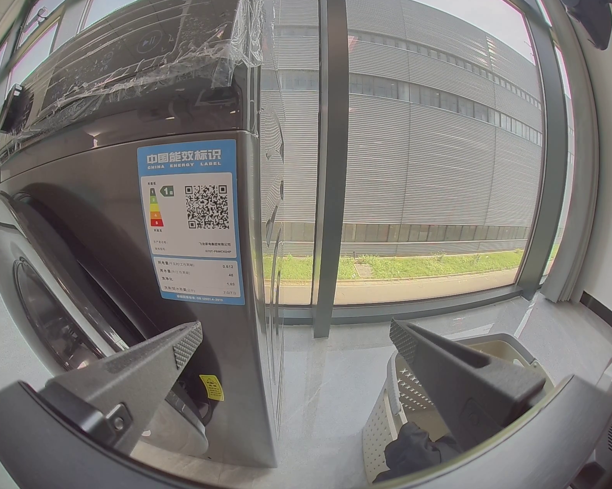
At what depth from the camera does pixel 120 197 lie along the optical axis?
99mm

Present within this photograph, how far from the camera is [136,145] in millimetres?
87

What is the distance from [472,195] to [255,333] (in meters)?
1.12

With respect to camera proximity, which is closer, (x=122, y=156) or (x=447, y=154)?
(x=122, y=156)

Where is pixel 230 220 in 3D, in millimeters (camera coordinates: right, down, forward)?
(-44, -13, 112)

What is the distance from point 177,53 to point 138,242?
0.12 meters

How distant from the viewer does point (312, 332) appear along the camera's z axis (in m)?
0.88

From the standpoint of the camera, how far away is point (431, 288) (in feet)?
3.26

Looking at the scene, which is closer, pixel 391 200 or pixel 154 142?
pixel 154 142

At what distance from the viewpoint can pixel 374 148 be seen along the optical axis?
2.348 feet

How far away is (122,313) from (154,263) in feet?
0.19

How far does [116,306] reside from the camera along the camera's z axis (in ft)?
0.38

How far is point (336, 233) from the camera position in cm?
66.8

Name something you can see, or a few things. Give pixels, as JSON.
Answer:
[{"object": "basket", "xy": [384, 421]}, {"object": "clothes", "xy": [416, 448]}]

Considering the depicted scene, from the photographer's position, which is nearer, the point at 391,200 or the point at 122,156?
the point at 122,156

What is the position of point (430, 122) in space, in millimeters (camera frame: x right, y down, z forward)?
(532, -495, 674)

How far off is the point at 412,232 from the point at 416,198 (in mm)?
155

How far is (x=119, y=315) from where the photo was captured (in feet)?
0.38
